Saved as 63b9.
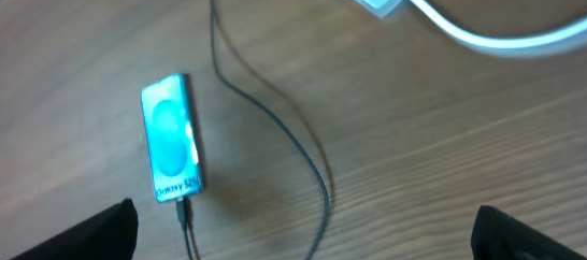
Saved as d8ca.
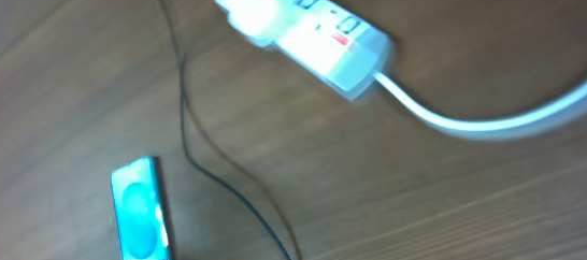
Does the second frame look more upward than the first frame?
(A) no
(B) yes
B
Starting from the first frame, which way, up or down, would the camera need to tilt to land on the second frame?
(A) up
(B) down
A
